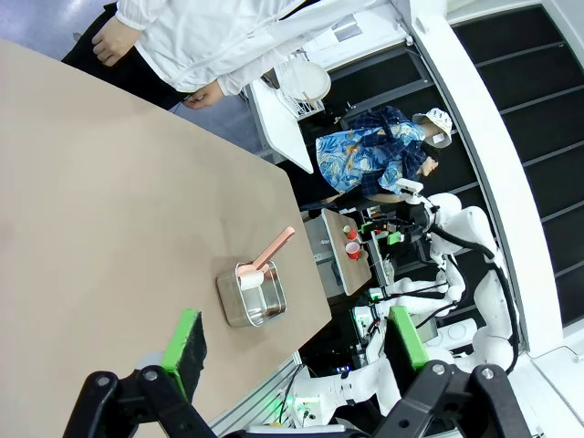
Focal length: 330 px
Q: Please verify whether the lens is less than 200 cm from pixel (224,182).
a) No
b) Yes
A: b)
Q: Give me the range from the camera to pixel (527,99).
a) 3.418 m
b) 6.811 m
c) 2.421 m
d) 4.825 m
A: a)
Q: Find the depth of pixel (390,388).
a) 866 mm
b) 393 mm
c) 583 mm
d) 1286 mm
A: a)
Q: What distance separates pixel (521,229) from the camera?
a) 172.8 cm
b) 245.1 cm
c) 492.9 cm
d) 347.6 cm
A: d)
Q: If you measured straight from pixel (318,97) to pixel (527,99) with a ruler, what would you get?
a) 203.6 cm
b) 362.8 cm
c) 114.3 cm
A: b)
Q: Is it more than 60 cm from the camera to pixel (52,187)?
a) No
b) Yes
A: a)
